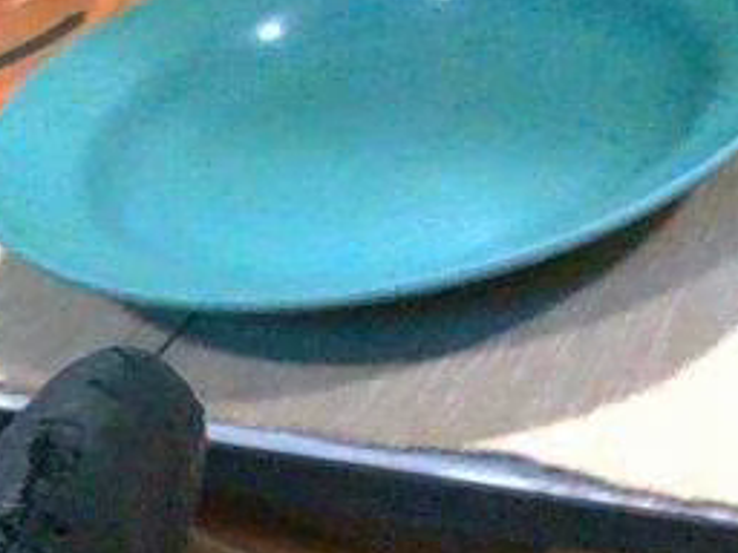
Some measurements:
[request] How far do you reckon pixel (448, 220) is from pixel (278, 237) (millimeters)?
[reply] 48 millimeters
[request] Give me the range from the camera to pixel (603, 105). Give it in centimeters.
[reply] 33.5 centimeters
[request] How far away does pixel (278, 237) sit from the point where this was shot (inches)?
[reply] 12.8 inches
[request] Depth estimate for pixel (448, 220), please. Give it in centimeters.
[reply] 31.2 centimeters
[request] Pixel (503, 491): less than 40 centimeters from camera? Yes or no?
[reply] Yes
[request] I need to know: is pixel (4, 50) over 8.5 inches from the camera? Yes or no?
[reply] Yes
